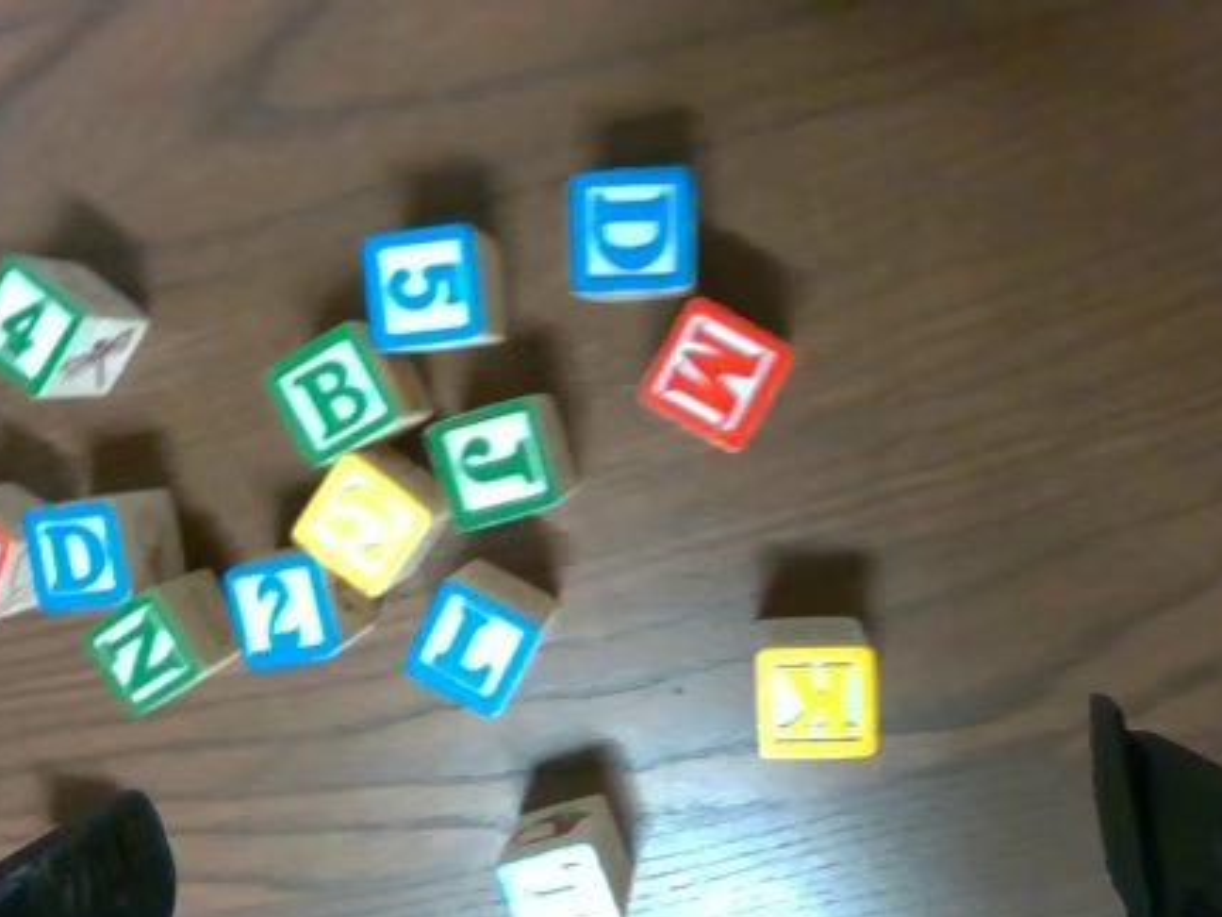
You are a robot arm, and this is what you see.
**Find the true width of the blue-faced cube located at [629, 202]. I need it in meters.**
0.031

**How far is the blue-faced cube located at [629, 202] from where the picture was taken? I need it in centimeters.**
23.1

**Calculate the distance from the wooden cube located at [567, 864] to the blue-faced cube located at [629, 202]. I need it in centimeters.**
18.0

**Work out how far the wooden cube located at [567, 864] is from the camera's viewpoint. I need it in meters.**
0.258

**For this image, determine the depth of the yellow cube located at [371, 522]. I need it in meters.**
0.252

